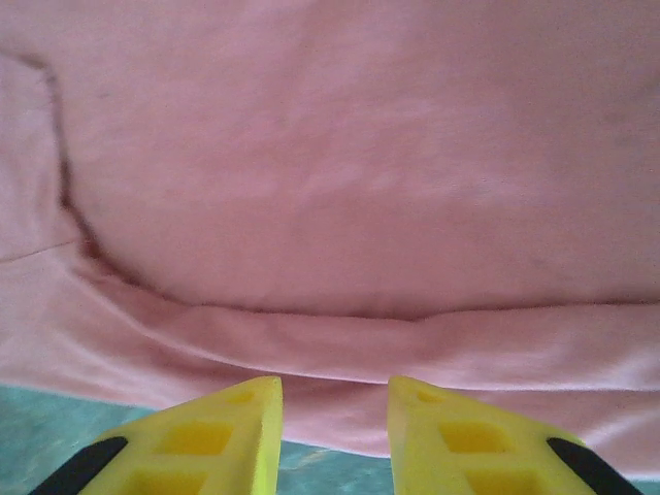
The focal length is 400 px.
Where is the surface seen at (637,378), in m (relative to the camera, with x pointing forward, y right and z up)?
(0.151, 0.115, -0.051)

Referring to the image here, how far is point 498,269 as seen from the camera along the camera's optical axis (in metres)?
0.158

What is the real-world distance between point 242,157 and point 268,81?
0.035 meters

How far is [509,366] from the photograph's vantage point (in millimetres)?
166

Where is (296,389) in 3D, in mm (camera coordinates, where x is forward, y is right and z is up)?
(201, -19, -73)

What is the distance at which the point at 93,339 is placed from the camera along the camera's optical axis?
26.6cm

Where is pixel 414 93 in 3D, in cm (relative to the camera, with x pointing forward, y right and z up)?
(15.0, 3.0, 5.6)

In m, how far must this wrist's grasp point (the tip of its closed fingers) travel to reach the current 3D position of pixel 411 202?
0.092

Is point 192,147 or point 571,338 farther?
point 192,147

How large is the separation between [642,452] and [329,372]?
130 millimetres

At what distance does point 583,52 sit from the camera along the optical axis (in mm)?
128

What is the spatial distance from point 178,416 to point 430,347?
12.4cm

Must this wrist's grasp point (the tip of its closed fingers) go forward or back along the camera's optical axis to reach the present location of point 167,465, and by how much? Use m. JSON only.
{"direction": "back", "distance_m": 0.036}

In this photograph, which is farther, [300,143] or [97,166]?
[97,166]

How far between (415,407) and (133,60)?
0.200 m

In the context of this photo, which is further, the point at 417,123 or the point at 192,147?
the point at 192,147

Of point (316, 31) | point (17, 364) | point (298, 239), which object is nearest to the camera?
point (316, 31)

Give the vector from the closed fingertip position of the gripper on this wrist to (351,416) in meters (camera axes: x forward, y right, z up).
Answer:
(0.096, 0.008, -0.046)

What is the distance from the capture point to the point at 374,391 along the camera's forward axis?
7.27 inches

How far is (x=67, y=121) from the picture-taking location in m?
0.218

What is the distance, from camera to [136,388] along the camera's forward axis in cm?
26.2

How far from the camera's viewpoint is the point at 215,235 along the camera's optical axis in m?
0.204

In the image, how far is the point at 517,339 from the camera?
0.533 feet

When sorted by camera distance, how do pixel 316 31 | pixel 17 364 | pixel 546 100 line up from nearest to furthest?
pixel 546 100
pixel 316 31
pixel 17 364

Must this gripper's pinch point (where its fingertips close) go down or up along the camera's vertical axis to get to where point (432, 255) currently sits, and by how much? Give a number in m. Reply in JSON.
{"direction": "up", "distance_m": 0.031}

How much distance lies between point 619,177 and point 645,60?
3.6 centimetres

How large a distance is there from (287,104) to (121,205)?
118 mm
